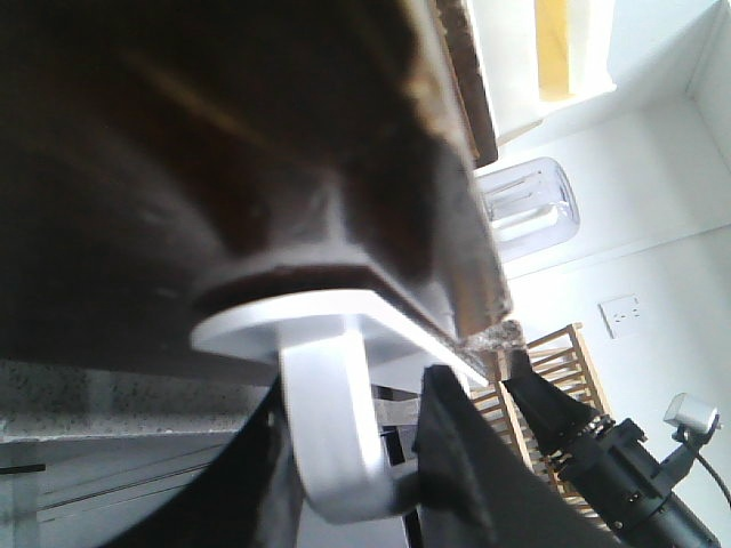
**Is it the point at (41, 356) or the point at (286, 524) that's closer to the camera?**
point at (286, 524)

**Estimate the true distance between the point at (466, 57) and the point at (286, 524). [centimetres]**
24.9

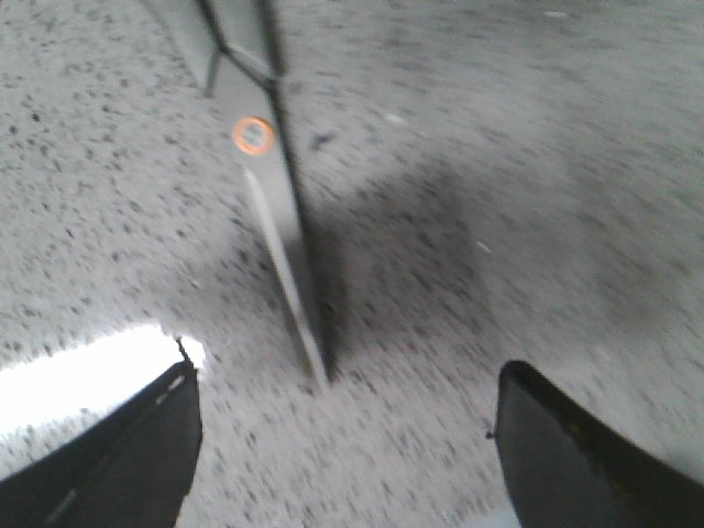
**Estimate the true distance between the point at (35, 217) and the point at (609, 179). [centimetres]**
18.2

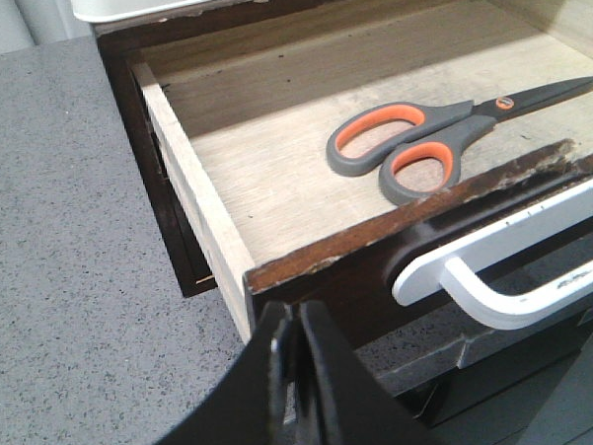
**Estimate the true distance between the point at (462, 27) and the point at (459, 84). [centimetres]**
7.5

